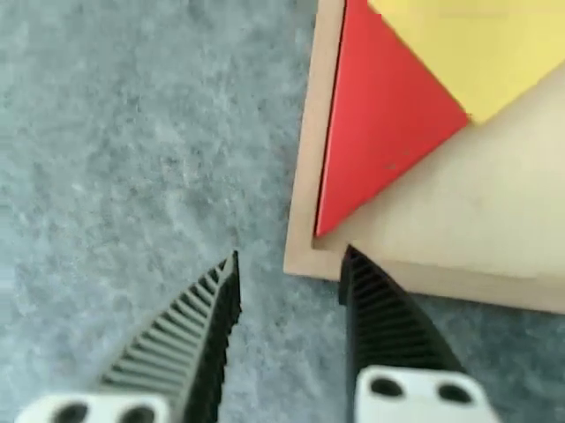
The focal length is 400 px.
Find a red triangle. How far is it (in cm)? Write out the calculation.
Location: (393, 112)
Endpoints: (331, 116), (454, 133)
Size in the image = √((454 − 331)² + (133 − 116)²) = 124 px
Physical size ≈ 4.4 cm
Depth = focal length × physical size / size in the image = 400 × 4.4 / 124 = 14.2 cm
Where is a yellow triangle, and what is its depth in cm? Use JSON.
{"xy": [489, 48], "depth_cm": 14.1}
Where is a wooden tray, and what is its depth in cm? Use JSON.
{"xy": [470, 226], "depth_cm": 14.6}
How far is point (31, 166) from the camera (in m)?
0.178
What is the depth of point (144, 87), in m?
0.172
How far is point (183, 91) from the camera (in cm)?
16.9
